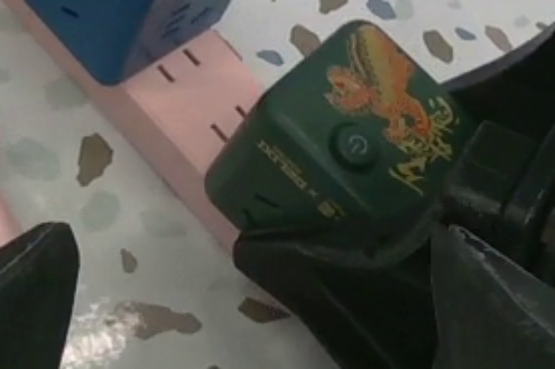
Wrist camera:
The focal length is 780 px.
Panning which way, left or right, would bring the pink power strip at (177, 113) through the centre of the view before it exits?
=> left
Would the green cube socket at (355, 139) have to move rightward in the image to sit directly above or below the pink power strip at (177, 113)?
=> no
